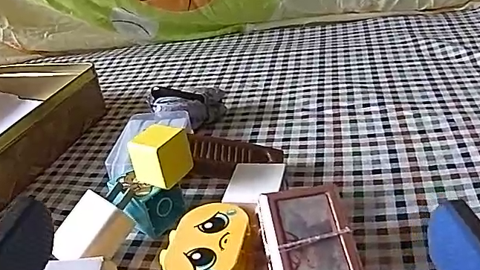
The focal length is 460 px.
Operator: Relative position in the image: is the yellow face block near <206, 261> right or left of the pink framed case near <314, 261>?
Robot: left
Operator: If the gripper fingers can only open to 7 cm, is the yellow cube near <161, 161> narrow enough to fit between them? Answer yes or no.
Robot: yes
Operator: To reach the yellow cube near <161, 161> in this image, which way should the yellow face block near <206, 261> go vertically?
Robot: up
